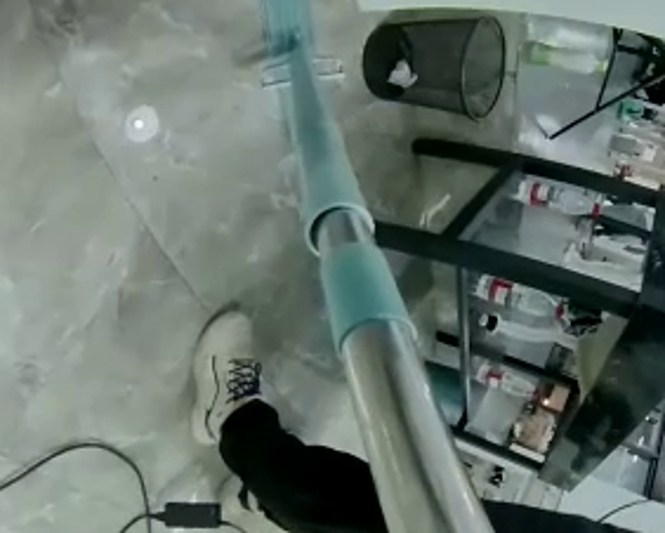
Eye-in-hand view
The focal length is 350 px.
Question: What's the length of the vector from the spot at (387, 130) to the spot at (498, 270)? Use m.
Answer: Around 0.582m, point to point.

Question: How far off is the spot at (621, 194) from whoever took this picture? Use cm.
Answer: The depth is 73.4cm.

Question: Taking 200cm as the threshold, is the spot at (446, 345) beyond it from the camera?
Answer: No

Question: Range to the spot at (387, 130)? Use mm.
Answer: Close to 1035mm.

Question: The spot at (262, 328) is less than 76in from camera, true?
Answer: Yes

